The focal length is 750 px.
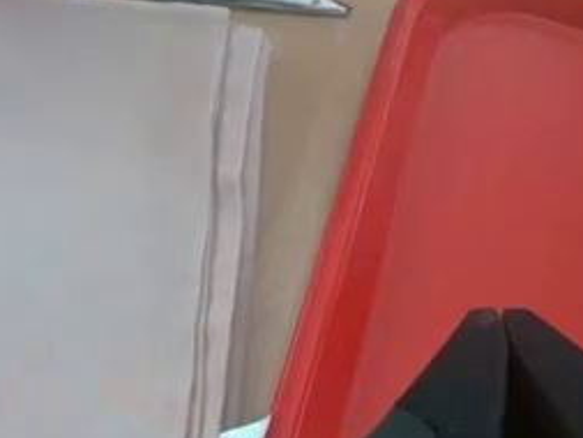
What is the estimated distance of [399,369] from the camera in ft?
0.832

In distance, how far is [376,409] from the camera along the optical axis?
24.6cm

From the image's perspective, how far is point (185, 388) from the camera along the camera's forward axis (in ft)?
0.786

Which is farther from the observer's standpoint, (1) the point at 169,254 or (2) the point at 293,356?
(1) the point at 169,254

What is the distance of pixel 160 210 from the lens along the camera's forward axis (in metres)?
0.273

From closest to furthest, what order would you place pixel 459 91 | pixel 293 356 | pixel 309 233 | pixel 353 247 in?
1. pixel 293 356
2. pixel 353 247
3. pixel 309 233
4. pixel 459 91

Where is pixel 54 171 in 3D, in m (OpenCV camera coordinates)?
(-0.081, -0.016, 0.282)

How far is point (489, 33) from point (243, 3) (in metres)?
0.113

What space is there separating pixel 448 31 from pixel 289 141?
97mm

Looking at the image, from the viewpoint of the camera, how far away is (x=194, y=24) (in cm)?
30.7

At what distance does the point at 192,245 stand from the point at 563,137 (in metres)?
0.164

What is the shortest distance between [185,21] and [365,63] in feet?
0.251

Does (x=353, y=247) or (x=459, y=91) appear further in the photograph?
(x=459, y=91)

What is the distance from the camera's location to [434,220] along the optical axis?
0.287 m

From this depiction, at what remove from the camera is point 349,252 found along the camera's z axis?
10.08 inches

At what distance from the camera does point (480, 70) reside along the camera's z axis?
0.330m

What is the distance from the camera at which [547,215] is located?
0.954 ft

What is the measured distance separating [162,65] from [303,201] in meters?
0.075

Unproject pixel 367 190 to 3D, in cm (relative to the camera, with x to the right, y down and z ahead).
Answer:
(2.8, -1.0, 27.0)

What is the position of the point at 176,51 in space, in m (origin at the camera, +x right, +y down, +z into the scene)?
(-0.043, -0.064, 0.302)

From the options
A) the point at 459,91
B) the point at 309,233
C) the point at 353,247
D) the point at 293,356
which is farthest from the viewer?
the point at 459,91

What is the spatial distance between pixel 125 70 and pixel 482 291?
0.519 ft

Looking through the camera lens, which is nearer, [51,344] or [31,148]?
[51,344]
